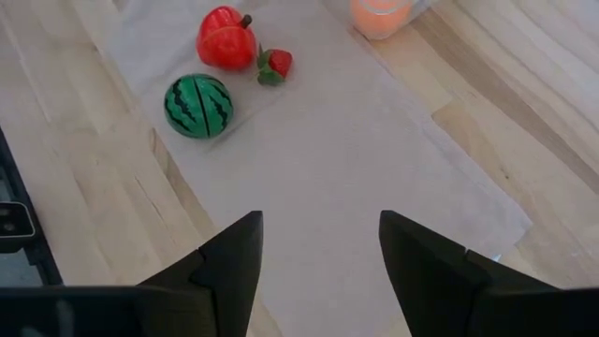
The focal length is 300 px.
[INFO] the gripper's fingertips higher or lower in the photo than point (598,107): Lower
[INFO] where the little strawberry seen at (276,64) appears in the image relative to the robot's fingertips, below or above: Above
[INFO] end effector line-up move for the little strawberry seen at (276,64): Left by 31 millimetres, up by 49 millimetres
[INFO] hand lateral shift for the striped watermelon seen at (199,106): Left by 97 millimetres
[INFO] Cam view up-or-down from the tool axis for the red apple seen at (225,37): Up
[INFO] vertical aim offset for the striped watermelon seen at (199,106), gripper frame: Up by 15 millimetres
